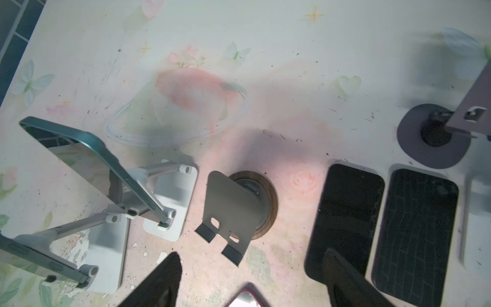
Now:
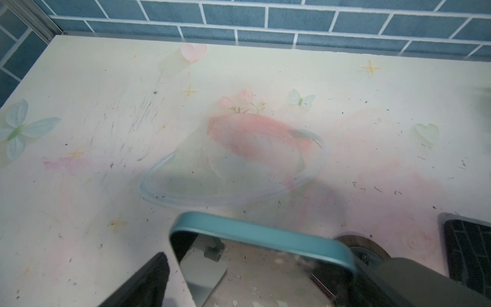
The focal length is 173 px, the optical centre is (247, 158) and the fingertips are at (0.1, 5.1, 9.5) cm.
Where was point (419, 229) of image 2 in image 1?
[307, 170]
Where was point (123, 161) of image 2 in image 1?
[95, 108]
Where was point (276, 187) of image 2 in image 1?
[201, 131]
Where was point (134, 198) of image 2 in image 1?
[102, 136]
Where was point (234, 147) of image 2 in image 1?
[174, 98]
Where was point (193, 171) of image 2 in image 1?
[142, 117]
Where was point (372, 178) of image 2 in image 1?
[281, 127]
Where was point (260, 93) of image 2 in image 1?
[203, 48]
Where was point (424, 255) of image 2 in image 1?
[304, 191]
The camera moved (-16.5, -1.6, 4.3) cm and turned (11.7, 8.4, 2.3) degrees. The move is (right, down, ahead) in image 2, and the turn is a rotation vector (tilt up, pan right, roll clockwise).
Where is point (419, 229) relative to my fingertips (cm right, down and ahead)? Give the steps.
In image 1: (307, 170)
Lens distortion: small
With the camera's turn undone = (307, 170) rotated by (-11.7, -8.4, -2.3) degrees = (282, 203)
Shift in x = 282 - 419 = -137 px
Pixels from centre = 282 - 247 = 35 px
Depth = (focal length * move right - pixels from centre * move ahead) / shift = (173 * (-16.5) - 35 * 4.3) / (-137) = (-2854.5 - 150.5) / (-137) = -3005 / (-137) = 21.9 cm
Right of the camera ~ 21.9 cm
Down from the camera ~ 8.3 cm
Offset = (right, down, depth) - fingertips = (21.9, 8.3, 21.9) - (0.1, 5.1, 9.5) = (21.8, 3.2, 12.4) cm
Would the fingertips close on that exact spot? no
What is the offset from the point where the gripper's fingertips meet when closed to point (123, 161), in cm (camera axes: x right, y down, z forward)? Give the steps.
In image 1: (95, 108)
Lens distortion: small
With the camera's turn undone = (95, 108) rotated by (-11.7, -8.4, -2.3) degrees = (49, 147)
Shift in x = 49 - 123 = -74 px
Pixels from centre = 49 - 247 = -198 px
Depth = (focal length * move right - pixels from centre * move ahead) / shift = (173 * (-16.5) - (-198) * 4.3) / (-74) = (-2854.5 - (-851.4)) / (-74) = -2003.1 / (-74) = 27.1 cm
Right of the camera ~ -19.5 cm
Down from the camera ~ 0.3 cm
Offset = (right, down, depth) - fingertips = (-19.5, 0.3, 27.1) - (0.1, 5.1, 9.5) = (-19.6, -4.8, 17.6) cm
Would the fingertips close on that exact spot? no
